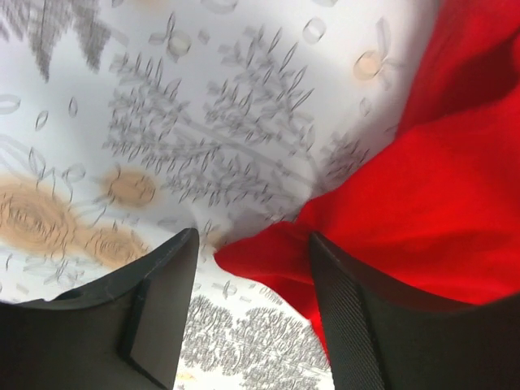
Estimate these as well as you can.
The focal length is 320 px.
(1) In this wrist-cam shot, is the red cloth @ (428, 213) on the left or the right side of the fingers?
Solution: right
